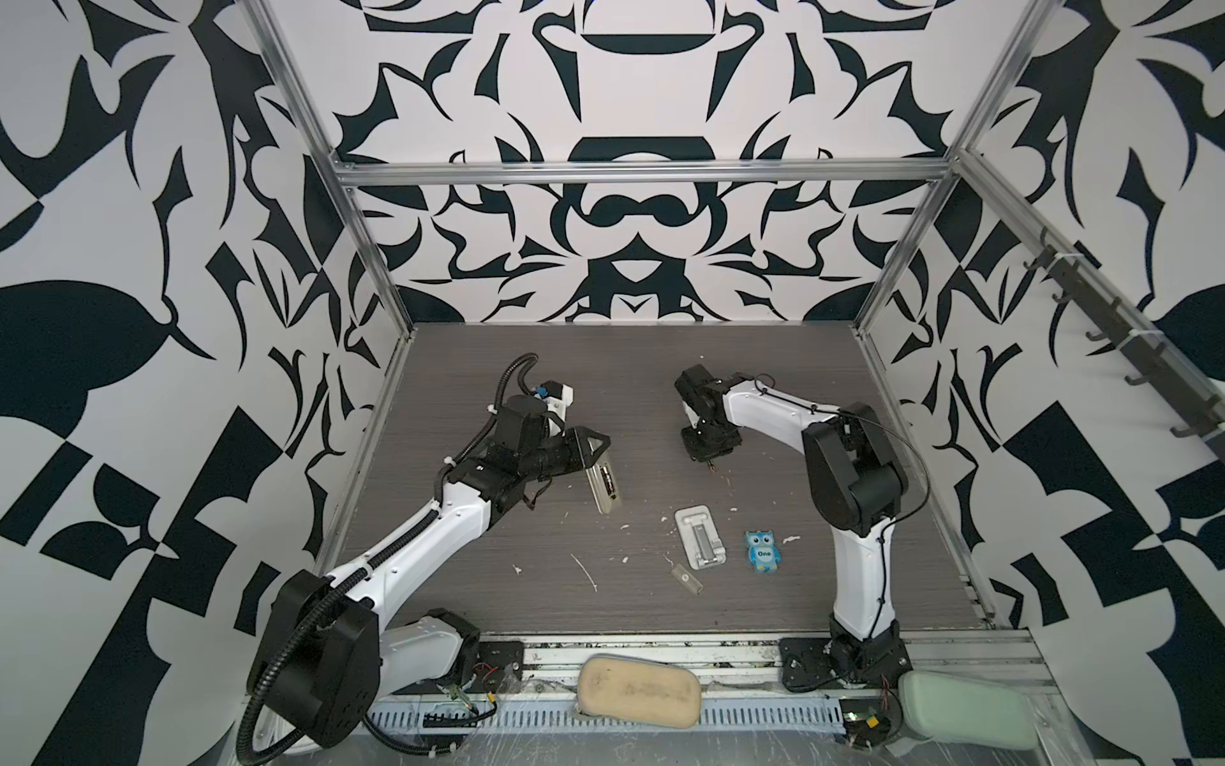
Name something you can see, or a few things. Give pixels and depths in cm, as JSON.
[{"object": "remote battery cover", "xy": [681, 572], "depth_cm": 84.4}, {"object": "blue owl figurine", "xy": [763, 553], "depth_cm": 85.2}]
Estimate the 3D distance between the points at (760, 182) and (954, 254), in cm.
40.8
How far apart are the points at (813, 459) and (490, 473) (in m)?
0.39
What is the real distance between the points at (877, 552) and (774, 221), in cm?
73.0
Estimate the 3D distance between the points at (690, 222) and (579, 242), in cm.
25.0
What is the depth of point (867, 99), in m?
0.86
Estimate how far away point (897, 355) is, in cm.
114.7
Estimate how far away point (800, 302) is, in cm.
122.8
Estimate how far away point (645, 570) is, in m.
0.85
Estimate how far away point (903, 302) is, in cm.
111.7
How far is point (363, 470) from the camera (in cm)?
102.2
